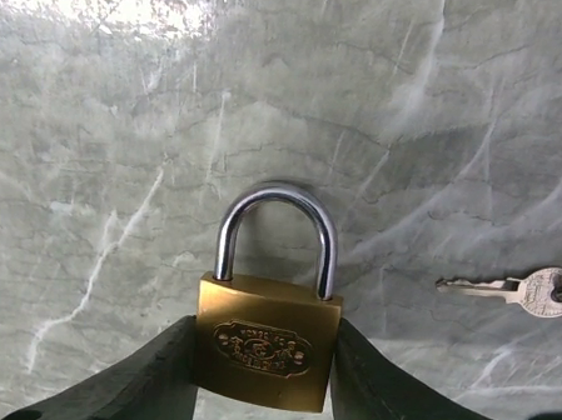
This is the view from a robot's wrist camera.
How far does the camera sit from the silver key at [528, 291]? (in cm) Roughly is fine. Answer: About 13 centimeters.
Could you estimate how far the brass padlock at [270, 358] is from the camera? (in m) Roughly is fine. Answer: About 0.13 meters from the camera.
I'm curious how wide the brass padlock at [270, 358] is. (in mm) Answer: I'd put it at 37 millimeters.
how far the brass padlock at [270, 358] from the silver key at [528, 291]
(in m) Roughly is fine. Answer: The distance is about 0.07 meters.
